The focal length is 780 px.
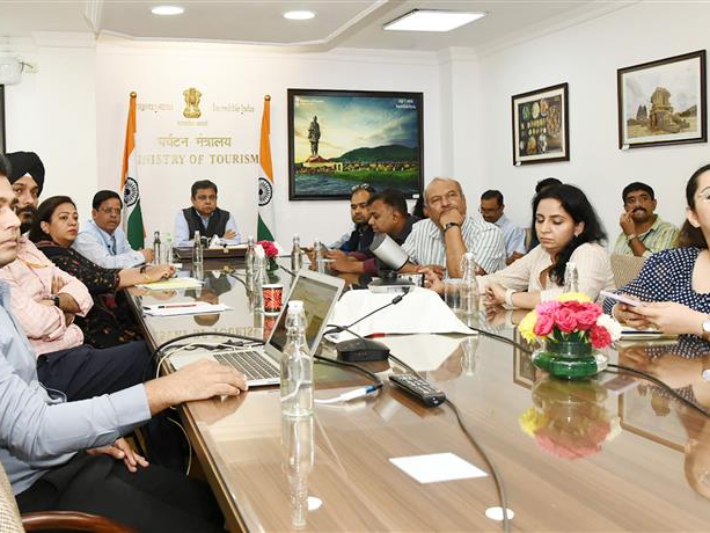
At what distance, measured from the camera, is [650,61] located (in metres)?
6.08

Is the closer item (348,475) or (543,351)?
(348,475)

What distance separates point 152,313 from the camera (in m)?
2.86

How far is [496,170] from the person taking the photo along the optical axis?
8193 millimetres

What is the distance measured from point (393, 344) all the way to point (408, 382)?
541 millimetres

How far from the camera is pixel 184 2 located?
5838mm

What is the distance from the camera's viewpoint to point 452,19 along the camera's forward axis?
22.6ft

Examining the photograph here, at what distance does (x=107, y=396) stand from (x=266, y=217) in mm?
6287

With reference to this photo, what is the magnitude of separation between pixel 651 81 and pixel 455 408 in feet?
17.4

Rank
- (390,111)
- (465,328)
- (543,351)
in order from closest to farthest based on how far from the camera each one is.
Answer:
1. (543,351)
2. (465,328)
3. (390,111)

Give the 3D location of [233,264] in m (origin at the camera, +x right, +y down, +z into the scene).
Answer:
(-0.82, -0.01, 5.19)

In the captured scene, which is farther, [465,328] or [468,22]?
[468,22]

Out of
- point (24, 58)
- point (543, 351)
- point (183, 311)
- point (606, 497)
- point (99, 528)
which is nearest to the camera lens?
point (606, 497)

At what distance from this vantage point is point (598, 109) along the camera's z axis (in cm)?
667

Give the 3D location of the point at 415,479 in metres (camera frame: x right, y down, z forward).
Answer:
(0.09, 0.31, 1.13)

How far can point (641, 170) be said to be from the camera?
245 inches

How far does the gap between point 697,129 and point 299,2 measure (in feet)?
9.94

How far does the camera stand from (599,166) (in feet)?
21.8

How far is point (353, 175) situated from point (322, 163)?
1.20 ft

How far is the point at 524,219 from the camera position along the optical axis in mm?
7712

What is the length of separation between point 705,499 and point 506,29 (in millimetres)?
6919

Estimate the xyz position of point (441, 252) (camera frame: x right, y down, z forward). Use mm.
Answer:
(527, -88, 4767)
